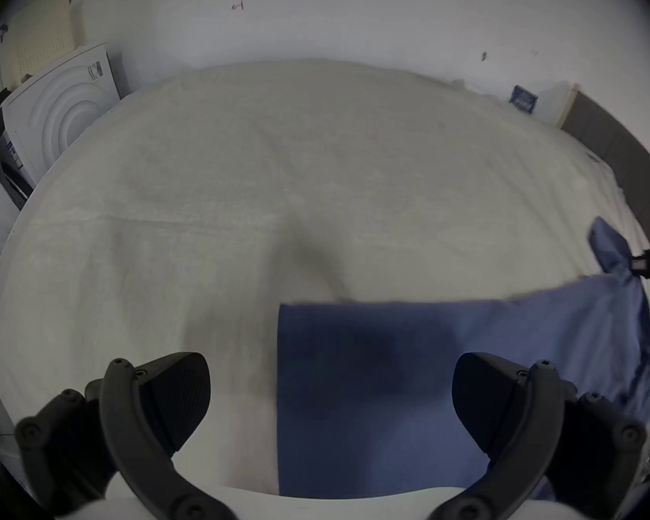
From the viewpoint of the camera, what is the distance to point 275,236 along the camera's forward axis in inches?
6.02

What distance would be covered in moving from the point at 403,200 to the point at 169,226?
7.82 inches

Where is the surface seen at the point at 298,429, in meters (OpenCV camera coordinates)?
(-0.014, 0.089, 0.095)

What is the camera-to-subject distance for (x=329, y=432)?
95 mm

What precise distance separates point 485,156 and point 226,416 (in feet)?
1.29

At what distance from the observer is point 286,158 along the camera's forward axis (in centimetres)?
19.7

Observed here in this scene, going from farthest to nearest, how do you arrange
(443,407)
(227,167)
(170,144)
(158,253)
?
1. (170,144)
2. (227,167)
3. (158,253)
4. (443,407)

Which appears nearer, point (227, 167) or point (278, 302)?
point (278, 302)

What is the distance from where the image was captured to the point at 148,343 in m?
0.11

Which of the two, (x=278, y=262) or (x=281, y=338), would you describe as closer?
(x=281, y=338)

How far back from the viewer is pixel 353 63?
0.50 m

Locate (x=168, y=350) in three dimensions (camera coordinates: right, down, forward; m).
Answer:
(-0.097, 0.058, 0.109)

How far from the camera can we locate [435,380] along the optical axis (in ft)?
0.35

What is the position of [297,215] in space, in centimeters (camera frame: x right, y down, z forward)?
(-2.1, -3.3, 16.3)

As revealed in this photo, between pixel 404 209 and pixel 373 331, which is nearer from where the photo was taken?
pixel 373 331

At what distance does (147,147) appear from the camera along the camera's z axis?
0.714ft

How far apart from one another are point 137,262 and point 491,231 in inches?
12.01

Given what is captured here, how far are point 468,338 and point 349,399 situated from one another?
3.36 inches

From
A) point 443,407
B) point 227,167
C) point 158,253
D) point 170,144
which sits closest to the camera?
point 443,407

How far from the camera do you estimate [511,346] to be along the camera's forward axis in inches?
4.53

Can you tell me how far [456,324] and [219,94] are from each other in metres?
0.49

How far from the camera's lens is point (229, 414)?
96mm

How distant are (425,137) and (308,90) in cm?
22.2
